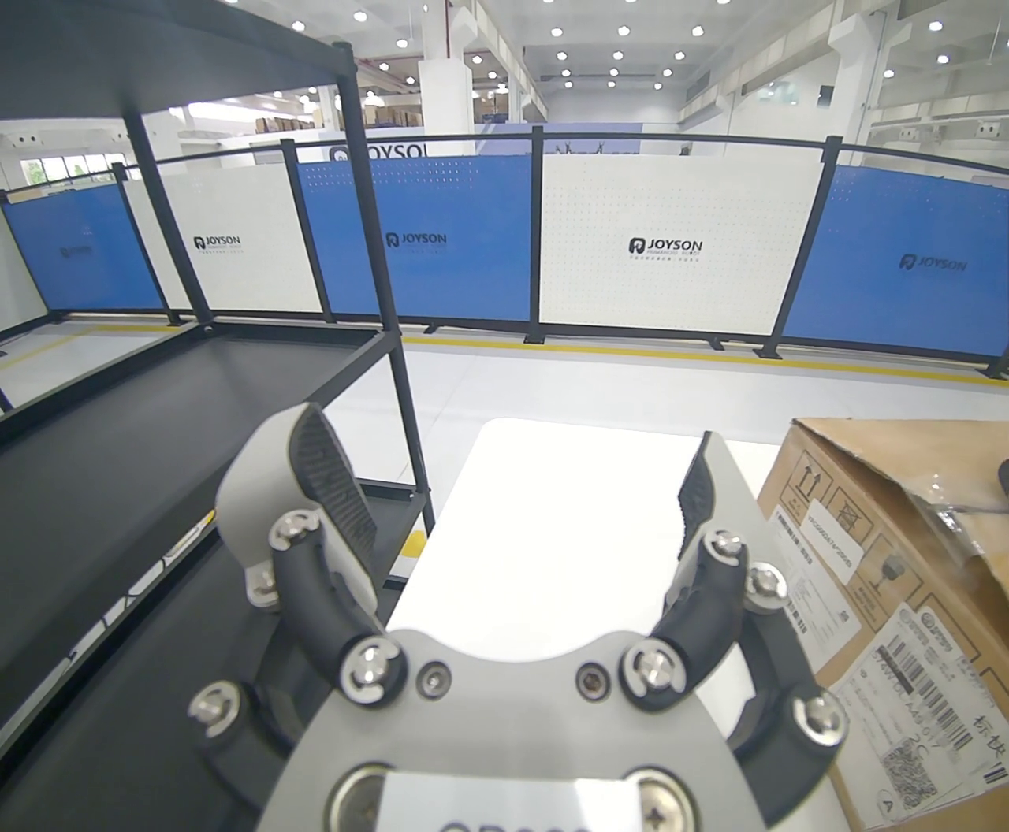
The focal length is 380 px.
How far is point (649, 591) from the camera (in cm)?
33.6
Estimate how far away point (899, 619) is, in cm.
17.8
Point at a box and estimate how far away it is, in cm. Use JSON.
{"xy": [887, 521], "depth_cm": 19.1}
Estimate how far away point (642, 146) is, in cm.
205.1
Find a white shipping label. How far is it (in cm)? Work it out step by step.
Pixel: (824, 622)
Opposite edges: (775, 508), (838, 651)
Size in the image = √((838 − 775)² + (651 − 508)²) = 156 px
Real size ≈ 10.2 cm
Distance = focal length × real size / size in the image = 380 × 10.2 / 156 = 24.8 cm
